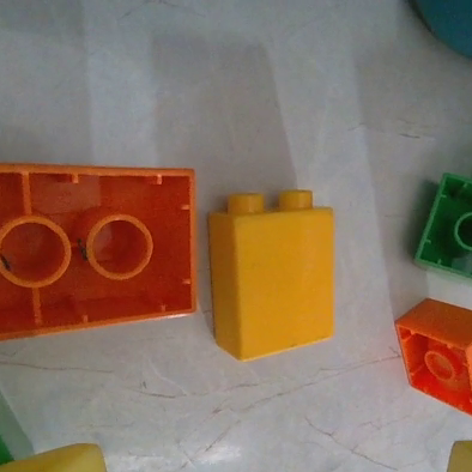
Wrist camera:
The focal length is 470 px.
Question: Would shifting the orange lego seen at (452, 344) to the left, in the camera's view, reduce its clearance from the yellow lego seen at (271, 256)?
Answer: yes

Question: If the yellow lego seen at (271, 256) is towed to the left on screen, is it being pulled toward the orange lego seen at (452, 344)?
Answer: no

Question: If the robot must leave behind whichever item appears nearer the bottom of the photo, which of the orange lego seen at (452, 344) or the yellow lego seen at (271, 256) does it take?
Answer: the yellow lego

